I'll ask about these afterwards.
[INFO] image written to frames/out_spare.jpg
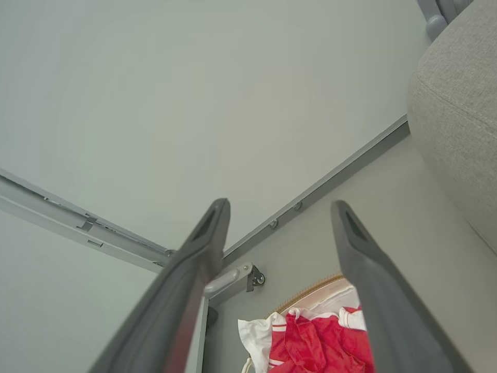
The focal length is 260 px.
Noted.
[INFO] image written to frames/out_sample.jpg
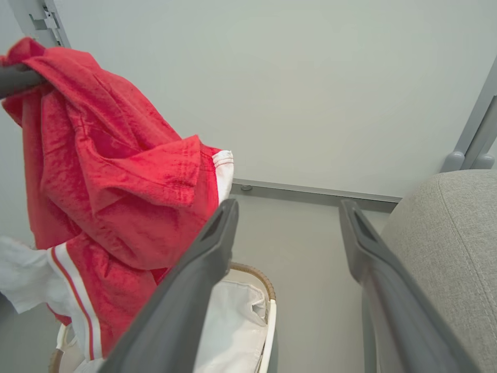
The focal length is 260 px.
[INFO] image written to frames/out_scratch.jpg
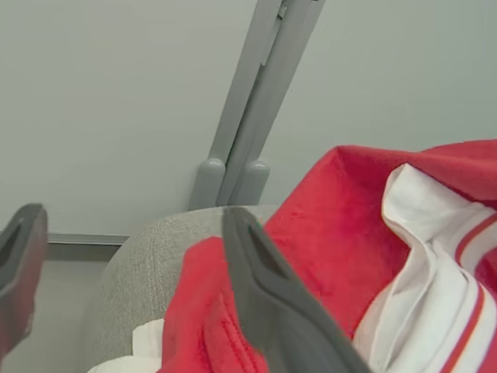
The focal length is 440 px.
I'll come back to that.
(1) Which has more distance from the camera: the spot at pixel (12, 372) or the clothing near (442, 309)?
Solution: the spot at pixel (12, 372)
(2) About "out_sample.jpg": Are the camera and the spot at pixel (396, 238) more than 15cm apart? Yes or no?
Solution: yes
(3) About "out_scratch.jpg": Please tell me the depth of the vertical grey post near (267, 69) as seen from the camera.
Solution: 60.6cm
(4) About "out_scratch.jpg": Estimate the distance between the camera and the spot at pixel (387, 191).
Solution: 25.3cm
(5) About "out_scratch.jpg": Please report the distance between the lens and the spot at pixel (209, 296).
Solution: 24.7cm
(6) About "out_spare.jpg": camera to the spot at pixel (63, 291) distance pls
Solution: 60.8cm
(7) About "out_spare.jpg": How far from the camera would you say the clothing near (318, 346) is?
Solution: 42.9cm
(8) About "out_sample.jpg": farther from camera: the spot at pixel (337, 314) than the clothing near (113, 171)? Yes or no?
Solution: yes
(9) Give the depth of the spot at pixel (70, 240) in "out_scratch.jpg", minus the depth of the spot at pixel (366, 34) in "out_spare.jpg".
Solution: 15.0cm
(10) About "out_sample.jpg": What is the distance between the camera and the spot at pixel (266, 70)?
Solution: 57.1cm
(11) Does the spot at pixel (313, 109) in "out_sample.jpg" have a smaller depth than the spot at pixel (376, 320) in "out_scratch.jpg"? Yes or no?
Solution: no
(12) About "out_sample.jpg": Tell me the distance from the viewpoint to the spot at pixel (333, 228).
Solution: 70.4cm
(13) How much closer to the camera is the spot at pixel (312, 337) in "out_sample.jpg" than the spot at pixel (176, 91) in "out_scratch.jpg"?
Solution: 8.7cm
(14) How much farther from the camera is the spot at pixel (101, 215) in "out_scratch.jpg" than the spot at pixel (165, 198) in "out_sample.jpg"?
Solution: 47.7cm
